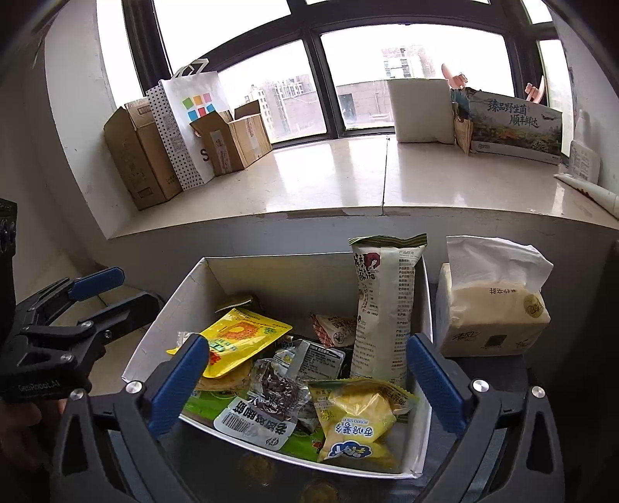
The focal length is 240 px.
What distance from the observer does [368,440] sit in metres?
0.15

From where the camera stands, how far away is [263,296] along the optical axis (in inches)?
13.01

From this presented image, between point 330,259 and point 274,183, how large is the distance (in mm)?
284

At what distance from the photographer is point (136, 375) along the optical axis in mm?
196

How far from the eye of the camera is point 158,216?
1.897 feet

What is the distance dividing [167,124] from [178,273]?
1.564 feet

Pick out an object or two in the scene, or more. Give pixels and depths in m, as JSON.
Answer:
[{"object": "yellow potato-stick bag", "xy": [360, 430], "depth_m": 0.154}, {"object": "tall pale snack pack", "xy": [387, 306], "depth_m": 0.197}, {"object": "paper bag", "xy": [190, 124], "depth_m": 0.581}, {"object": "tissue pack", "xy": [491, 310], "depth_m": 0.186}]

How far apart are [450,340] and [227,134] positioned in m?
0.73

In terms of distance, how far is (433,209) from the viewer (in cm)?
26.6

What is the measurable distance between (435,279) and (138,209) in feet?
3.27

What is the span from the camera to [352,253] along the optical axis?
0.25 metres

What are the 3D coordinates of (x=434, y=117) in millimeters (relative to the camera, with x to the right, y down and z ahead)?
(323, -379, 442)

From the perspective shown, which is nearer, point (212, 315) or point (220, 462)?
point (220, 462)

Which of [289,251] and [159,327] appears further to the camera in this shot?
[289,251]

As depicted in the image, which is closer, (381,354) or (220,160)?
(381,354)

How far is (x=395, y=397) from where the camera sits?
17.0cm

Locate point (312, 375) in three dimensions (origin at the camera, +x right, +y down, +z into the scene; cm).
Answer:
(0.8, 10.8, 22.3)

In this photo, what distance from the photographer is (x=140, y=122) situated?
0.51 metres
